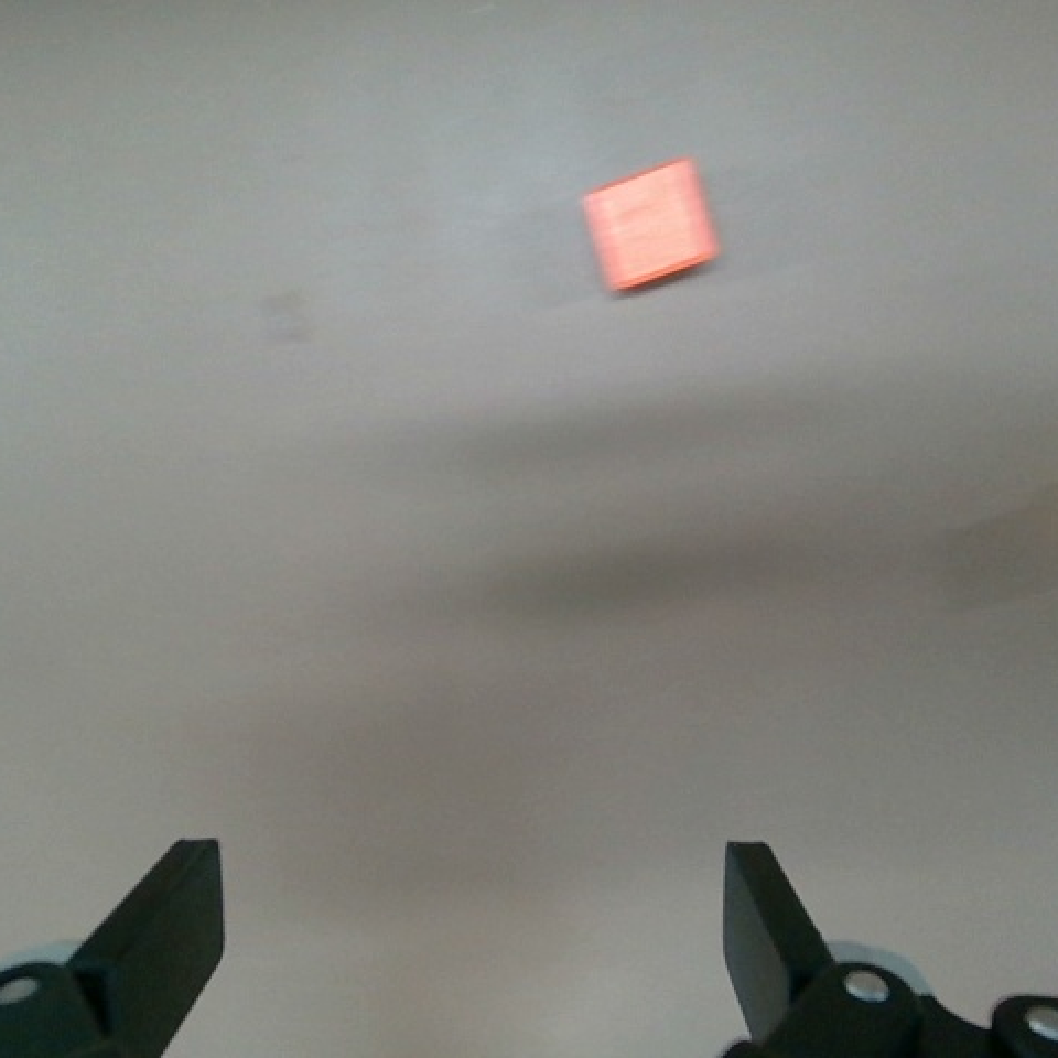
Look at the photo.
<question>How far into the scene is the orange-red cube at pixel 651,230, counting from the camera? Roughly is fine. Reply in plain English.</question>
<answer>The camera is 42 cm from the orange-red cube at pixel 651,230.</answer>
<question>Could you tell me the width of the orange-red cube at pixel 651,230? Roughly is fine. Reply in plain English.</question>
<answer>Around 6 cm across.</answer>
